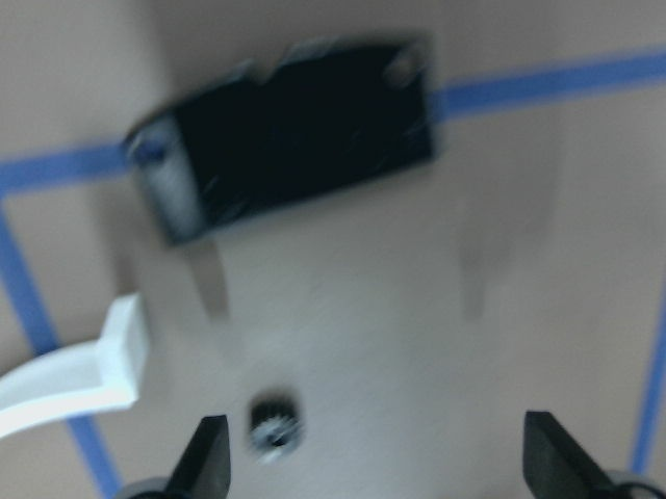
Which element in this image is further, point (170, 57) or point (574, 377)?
point (574, 377)

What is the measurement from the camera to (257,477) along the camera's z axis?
208 mm

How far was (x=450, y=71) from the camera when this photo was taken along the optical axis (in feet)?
0.49

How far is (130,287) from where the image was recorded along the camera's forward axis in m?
0.16

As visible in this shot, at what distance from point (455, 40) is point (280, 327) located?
0.11 m

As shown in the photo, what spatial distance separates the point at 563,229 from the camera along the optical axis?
18.0 centimetres

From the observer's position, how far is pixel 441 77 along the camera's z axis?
0.15 m

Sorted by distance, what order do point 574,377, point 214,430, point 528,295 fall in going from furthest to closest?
point 574,377, point 528,295, point 214,430

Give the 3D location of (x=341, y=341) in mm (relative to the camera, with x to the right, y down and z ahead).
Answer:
(2, 35, 186)

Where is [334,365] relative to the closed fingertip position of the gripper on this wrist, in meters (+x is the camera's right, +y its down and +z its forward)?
(-0.013, -0.013, 0.030)

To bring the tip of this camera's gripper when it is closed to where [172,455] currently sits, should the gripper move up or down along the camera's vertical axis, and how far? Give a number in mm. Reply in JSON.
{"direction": "down", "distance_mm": 26}

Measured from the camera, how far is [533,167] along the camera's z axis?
16.7 cm

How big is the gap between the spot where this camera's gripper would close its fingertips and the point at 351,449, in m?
0.06

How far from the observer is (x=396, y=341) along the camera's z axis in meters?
0.19

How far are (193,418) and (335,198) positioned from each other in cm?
10.5

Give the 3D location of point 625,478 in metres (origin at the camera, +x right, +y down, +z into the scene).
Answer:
(0.145, 0.114, 0.240)

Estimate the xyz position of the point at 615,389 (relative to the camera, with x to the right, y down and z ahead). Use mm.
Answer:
(127, 63, 219)

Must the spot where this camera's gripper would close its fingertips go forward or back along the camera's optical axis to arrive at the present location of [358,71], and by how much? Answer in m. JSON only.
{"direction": "back", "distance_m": 0.024}

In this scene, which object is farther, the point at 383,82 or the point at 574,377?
the point at 574,377

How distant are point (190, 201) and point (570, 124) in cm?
12.7

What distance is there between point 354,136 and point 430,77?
0.104 feet

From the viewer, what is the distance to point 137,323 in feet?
0.53

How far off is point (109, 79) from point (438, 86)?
97 mm

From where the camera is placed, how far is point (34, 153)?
0.14 metres

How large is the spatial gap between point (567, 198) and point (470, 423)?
10.6 cm

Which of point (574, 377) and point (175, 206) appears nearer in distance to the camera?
point (175, 206)

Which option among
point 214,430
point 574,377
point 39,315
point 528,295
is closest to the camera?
point 214,430
